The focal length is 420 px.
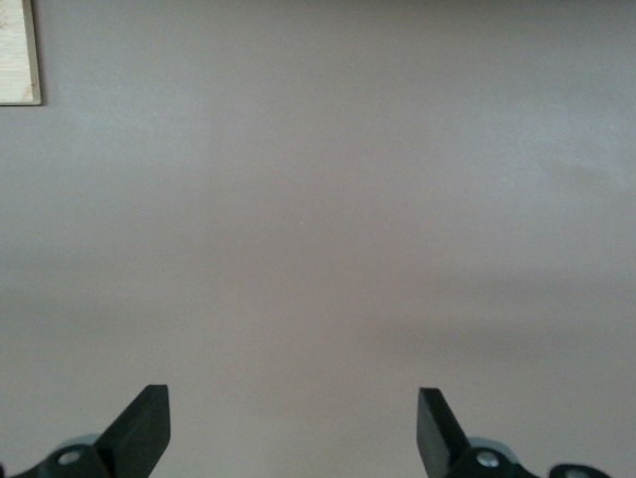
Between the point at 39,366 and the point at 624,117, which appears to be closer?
the point at 624,117

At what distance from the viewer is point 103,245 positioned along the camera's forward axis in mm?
588

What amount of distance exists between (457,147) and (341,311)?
276 mm

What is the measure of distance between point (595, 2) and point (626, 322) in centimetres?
44.1

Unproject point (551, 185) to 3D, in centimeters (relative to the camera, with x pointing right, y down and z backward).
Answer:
(32.1, -7.4, -57.3)

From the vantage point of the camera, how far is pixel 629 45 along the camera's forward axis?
1.786ft

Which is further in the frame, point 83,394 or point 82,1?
point 83,394

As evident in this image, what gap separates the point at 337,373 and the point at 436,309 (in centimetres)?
17.2

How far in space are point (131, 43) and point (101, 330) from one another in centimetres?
39.5

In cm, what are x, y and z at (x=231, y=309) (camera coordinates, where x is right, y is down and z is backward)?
(-12.3, 9.9, -60.2)

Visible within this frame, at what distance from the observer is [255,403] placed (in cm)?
62.3

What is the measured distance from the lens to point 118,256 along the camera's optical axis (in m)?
0.590

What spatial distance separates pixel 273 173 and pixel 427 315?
0.968ft

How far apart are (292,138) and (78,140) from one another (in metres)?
0.285

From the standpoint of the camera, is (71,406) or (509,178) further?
(71,406)

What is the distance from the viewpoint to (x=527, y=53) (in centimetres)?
54.6

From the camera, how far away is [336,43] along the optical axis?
1.790ft

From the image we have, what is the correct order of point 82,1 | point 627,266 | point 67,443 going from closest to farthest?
point 82,1 < point 627,266 < point 67,443

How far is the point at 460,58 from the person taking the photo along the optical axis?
548mm

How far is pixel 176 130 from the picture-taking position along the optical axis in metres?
0.564

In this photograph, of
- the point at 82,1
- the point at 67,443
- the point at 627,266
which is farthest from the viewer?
the point at 67,443

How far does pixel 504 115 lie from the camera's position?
0.559 metres

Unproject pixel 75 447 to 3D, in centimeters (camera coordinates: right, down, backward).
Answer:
(-6.9, 6.0, -12.1)
